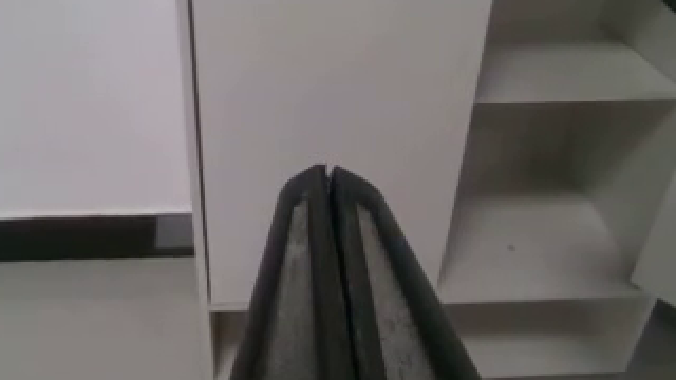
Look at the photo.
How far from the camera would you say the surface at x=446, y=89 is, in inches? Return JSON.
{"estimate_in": 22.5}

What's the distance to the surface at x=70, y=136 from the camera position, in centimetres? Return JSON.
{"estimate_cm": 80.2}

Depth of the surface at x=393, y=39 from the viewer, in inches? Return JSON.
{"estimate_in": 21.2}

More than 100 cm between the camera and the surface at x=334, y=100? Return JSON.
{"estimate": false}

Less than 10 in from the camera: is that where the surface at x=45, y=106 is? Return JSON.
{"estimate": false}

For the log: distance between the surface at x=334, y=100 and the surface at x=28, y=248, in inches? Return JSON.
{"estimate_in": 20.4}

